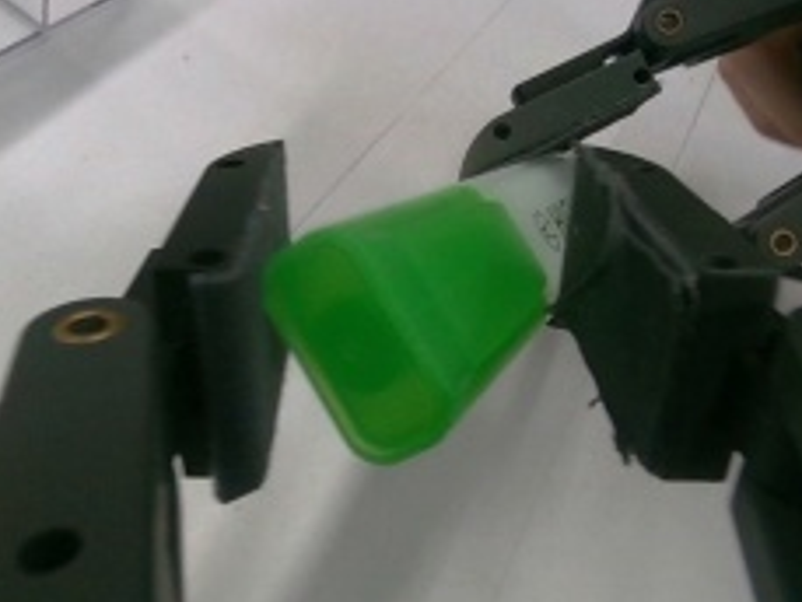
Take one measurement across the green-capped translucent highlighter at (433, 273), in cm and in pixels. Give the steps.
Real span ≈ 2.5 cm
Endpoints: (410, 204), (474, 396)
Apparent span = √((474 - 410)² + (396 - 204)²) = 202 px
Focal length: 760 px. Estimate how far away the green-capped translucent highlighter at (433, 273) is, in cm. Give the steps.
Distance = focal length · real span / apparent span = 760 · 2.5 / 202 = 9.4 cm
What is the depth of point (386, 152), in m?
0.241
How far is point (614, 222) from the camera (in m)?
0.101
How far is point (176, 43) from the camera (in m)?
0.232
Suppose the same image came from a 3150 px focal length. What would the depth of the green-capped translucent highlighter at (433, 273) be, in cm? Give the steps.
Distance = focal length · real span / apparent span = 3150 · 2.5 / 202 = 39.0 cm
